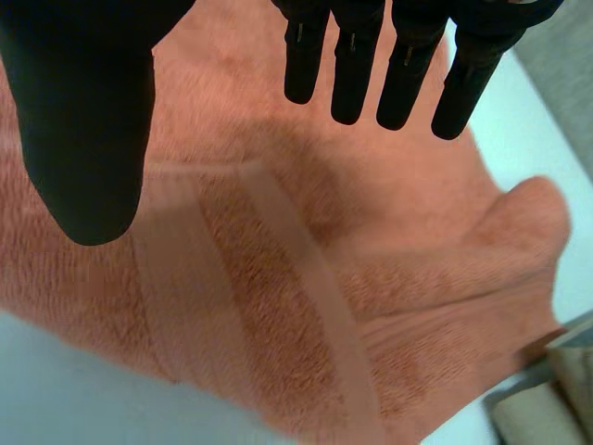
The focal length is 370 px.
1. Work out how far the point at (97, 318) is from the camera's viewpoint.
14.0 cm
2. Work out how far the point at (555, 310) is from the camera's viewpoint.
30.7 cm
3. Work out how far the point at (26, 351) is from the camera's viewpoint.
12.5 cm
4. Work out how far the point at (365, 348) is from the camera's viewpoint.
19.5 cm
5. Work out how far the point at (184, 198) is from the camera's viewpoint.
17.8 cm
